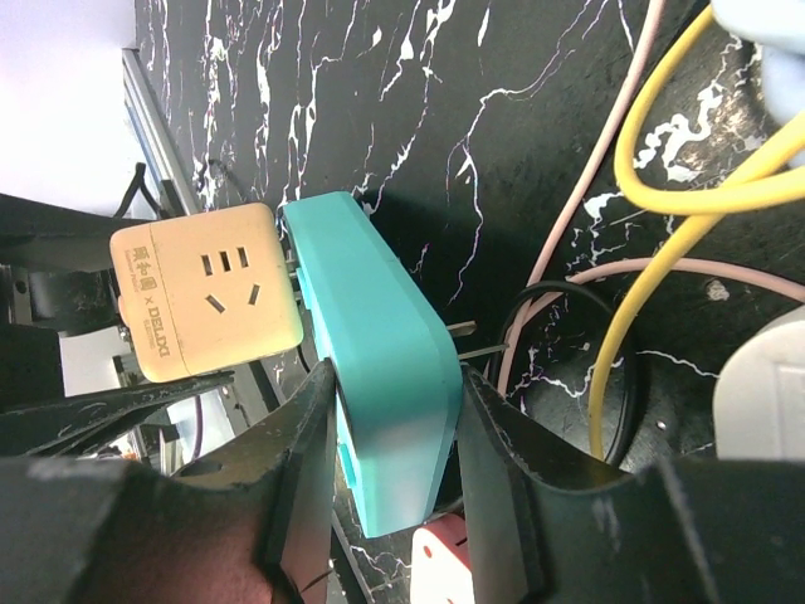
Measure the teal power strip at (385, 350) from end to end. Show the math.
True size ~ 13.3 cm
Opposite edges: (349, 195), (424, 519)
Apparent size = sqrt((424 - 349)**2 + (519 - 195)**2) = 333 px
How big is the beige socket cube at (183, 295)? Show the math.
True size ~ 5.8 cm
Opposite edges: (120, 311), (285, 270)
Apparent size = sqrt((285 - 120)**2 + (311 - 270)**2) = 170 px
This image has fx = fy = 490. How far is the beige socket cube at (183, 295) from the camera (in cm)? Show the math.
Depth = focal length * true size / apparent size = 490 * 5.8 / 170 = 16.7 cm
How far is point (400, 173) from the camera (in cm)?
19.8
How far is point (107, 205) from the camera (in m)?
0.772
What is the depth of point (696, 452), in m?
0.123
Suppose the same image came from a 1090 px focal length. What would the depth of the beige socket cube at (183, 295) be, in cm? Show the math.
Depth = focal length * true size / apparent size = 1090 * 5.8 / 170 = 37.2 cm
